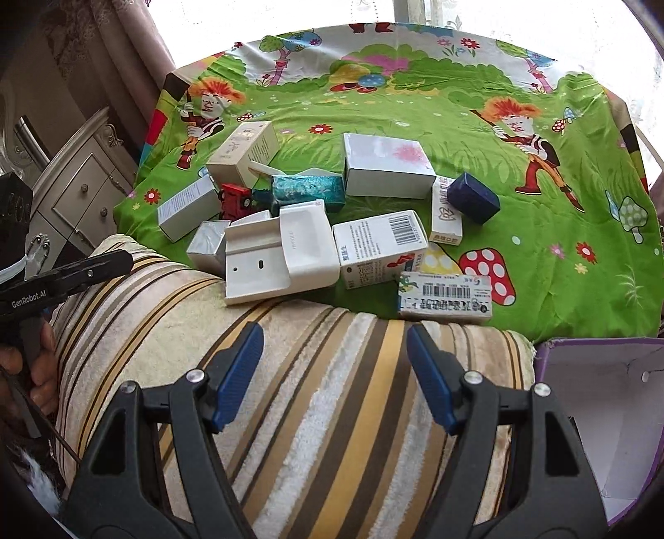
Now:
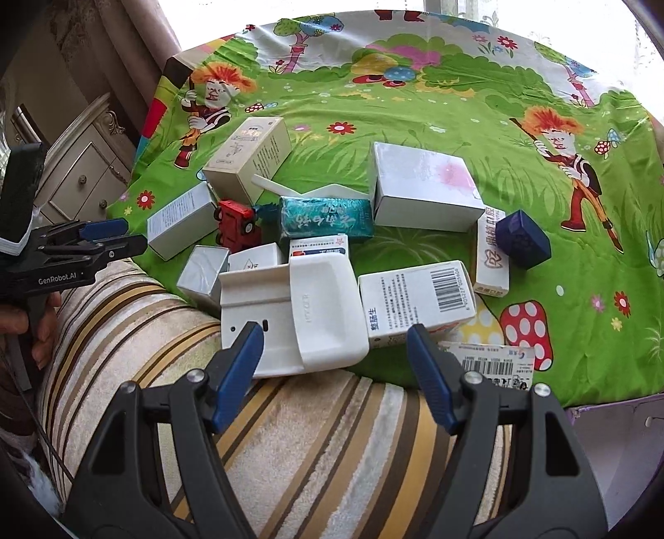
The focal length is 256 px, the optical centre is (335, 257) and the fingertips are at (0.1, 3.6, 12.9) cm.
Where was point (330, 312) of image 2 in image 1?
[310, 242]
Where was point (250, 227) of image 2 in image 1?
[248, 202]
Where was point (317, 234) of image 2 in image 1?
[300, 201]
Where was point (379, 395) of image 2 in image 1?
[353, 314]
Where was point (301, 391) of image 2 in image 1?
[289, 309]
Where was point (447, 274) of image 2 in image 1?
[402, 219]
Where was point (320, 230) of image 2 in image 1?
[303, 198]
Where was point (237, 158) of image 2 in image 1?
[235, 153]
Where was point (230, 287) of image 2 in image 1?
[232, 239]
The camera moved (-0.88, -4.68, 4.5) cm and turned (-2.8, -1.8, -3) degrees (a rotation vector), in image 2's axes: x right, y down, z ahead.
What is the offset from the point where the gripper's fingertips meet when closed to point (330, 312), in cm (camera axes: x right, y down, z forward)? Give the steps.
In image 1: (310, 242)
Lens distortion: small
Without the rotation = (310, 242) rotated by (2.8, 1.8, 3) degrees = (319, 228)
Parallax in y = 228 − 312 = -84 px
Pixels from centre = 228 − 257 = -29 px
Depth = (focal length × move down − pixels from centre × move ahead) / parallax = (256 × (-4.68) − (-29) × 4.5) / (-84) = (-1198.08 − (-130.5)) / (-84) = -1067.58 / (-84) = 12.7 cm
Right of the camera = (x − centre x) × depth / focal length = (330 − 335) × 12.7 / 256 = -0.2 cm
Down from the camera = (y − centre y) × depth / focal length = (312 − 257) × 12.7 / 256 = 2.7 cm
Offset = (right, down, depth) − fingertips = (-0.2, 2.7, 12.7) − (0.1, 3.6, 12.9) = (-0.3, -0.9, -0.2) cm
Between the fingers? yes
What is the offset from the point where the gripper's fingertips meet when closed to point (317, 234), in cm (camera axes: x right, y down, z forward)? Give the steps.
In image 1: (300, 201)
Lens distortion: small
Without the rotation = (300, 201) rotated by (2.8, 1.8, 3) degrees = (311, 186)
Parallax in y = 186 − 234 = -48 px
Pixels from centre = 186 − 257 = -71 px
Depth = (focal length × move down − pixels from centre × move ahead) / parallax = (256 × (-4.68) − (-71) × 4.5) / (-48) = (-1198.08 − (-319.5)) / (-48) = -878.58 / (-48) = 18.3 cm
Right of the camera = (x − centre x) × depth / focal length = (317 − 335) × 18.3 / 256 = -1.3 cm
Down from the camera = (y − centre y) × depth / focal length = (234 − 257) × 18.3 / 256 = -1.6 cm
Offset = (right, down, depth) − fingertips = (-1.3, -1.6, 18.3) − (0.1, 3.6, 12.9) = (-1.4, -5.2, 5.4) cm
Between the fingers? no
